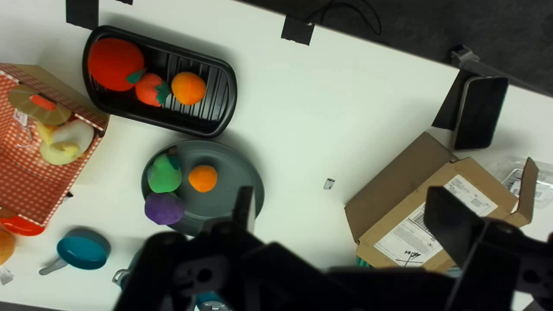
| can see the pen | false |
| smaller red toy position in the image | (149, 89) |
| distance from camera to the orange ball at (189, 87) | 0.543 m |
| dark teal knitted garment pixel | not visible |
